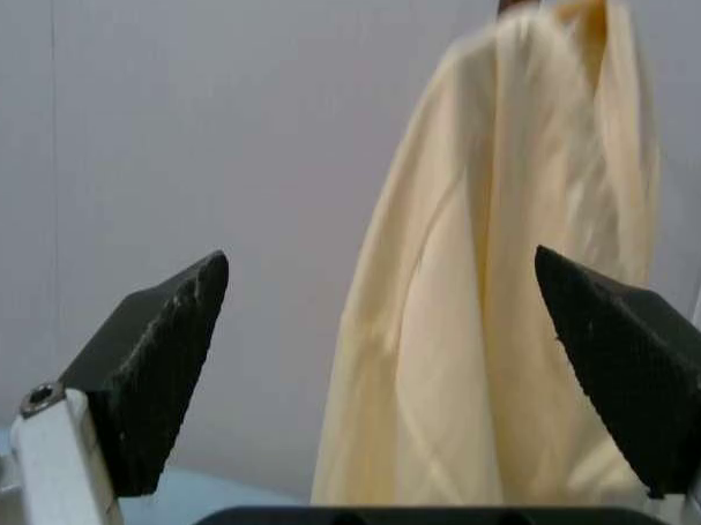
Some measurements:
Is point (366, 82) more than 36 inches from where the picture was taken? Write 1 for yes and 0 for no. 0
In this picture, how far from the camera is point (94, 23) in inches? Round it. From the lens, point (94, 23) is about 23 inches away.
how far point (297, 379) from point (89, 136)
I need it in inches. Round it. Point (89, 136) lies at a distance from point (297, 379) of about 18 inches.
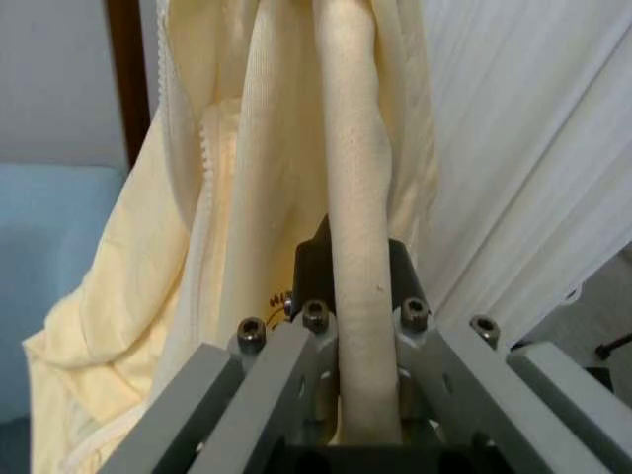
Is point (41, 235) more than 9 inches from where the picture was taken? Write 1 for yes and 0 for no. 1
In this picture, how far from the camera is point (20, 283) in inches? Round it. From the lens, point (20, 283) is about 20 inches away.
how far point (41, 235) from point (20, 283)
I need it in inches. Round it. Point (20, 283) lies at a distance from point (41, 235) of about 3 inches.
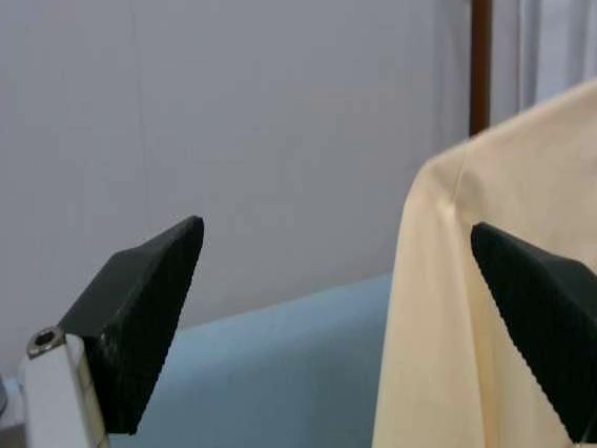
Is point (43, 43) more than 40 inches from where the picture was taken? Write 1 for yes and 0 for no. 0
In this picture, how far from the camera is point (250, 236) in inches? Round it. From the lens, point (250, 236) is about 26 inches away.
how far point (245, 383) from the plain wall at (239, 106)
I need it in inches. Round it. The plain wall at (239, 106) lies at a distance from point (245, 383) of about 14 inches.
